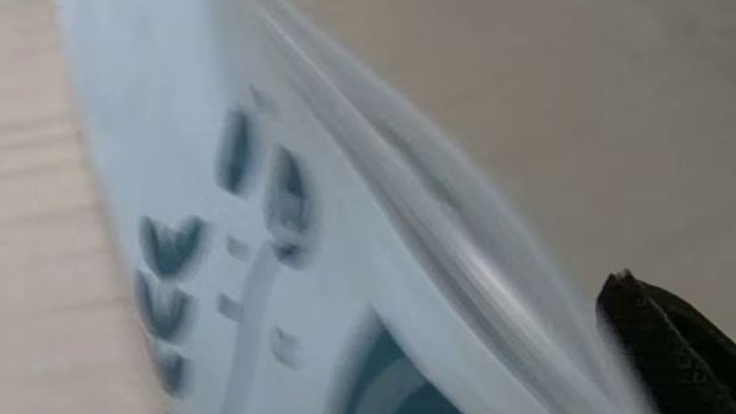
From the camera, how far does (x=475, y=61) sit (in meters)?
0.256

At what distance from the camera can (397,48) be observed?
0.855ft

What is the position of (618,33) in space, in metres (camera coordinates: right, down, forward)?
(0.068, -0.047, 0.263)

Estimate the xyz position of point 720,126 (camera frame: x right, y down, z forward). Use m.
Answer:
(0.086, -0.019, 0.238)

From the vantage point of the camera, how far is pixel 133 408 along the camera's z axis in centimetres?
17.8

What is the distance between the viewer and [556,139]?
0.773 ft

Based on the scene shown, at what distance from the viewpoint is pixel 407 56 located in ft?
0.848

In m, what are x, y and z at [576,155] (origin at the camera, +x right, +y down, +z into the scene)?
(0.051, -0.012, 0.231)

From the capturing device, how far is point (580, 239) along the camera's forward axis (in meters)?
0.213

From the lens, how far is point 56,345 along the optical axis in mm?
190

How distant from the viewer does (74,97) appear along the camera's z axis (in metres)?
0.243

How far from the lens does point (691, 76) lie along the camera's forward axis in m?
0.250
